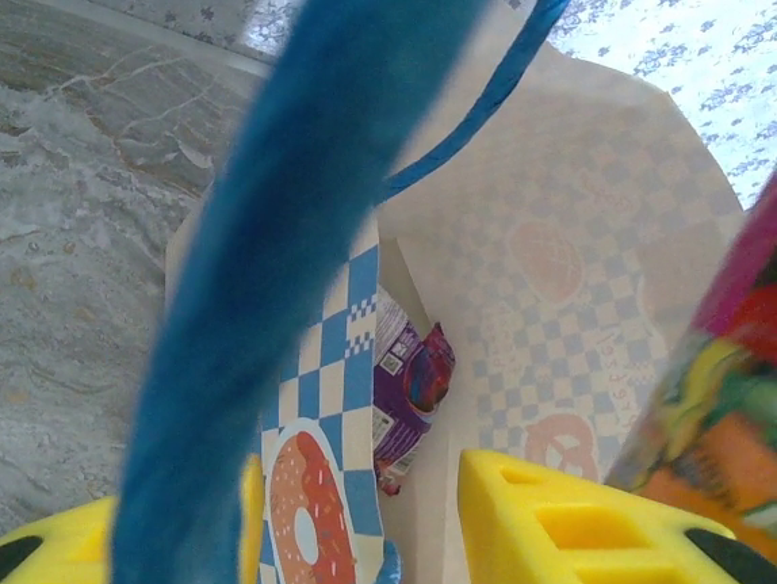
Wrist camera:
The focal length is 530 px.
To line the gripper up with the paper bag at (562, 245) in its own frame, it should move 11.7 centimetres right and 4.1 centimetres down.
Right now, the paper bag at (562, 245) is 24.8 centimetres from the gripper tips.
